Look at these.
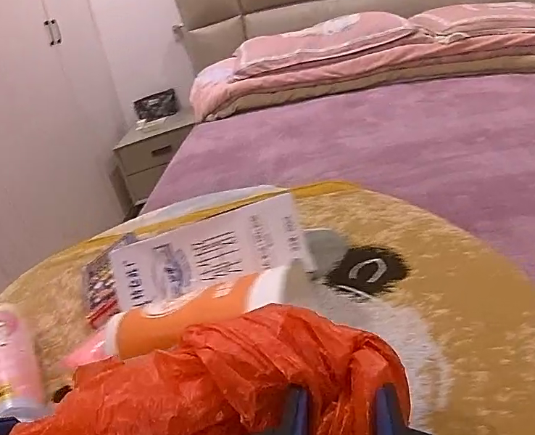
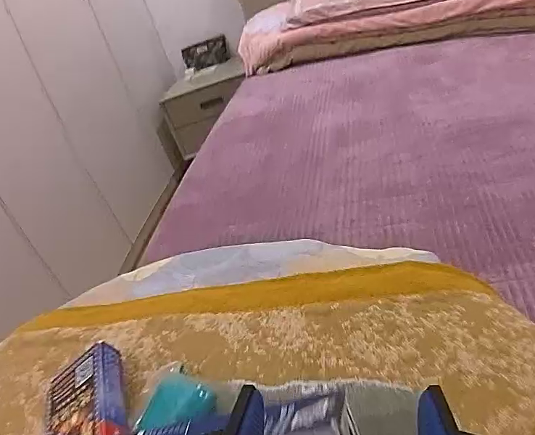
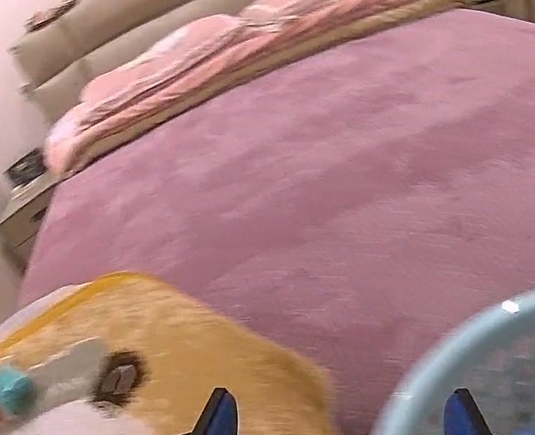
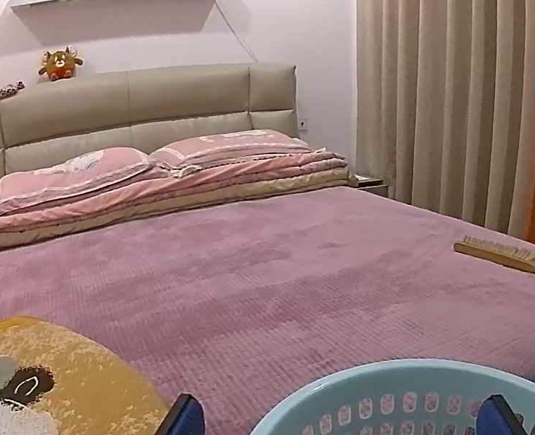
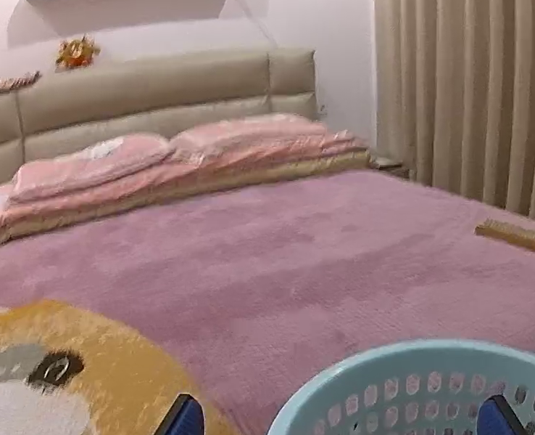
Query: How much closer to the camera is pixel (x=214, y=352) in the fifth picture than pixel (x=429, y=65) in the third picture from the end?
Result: 1.4 feet
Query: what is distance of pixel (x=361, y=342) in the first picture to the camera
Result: about 0.4 feet
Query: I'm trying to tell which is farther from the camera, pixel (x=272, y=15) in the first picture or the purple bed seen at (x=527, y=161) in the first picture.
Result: pixel (x=272, y=15) in the first picture
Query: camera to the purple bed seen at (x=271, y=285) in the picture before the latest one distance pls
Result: about 3.2 feet
